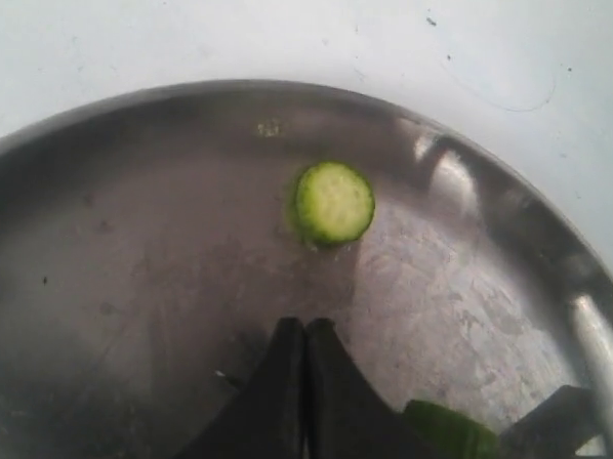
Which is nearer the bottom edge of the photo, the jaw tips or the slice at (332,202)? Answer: The jaw tips.
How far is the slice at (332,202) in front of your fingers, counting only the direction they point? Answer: Approx. 3 centimeters.
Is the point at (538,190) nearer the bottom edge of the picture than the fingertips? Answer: Nope.
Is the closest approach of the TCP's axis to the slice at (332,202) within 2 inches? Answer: Yep.
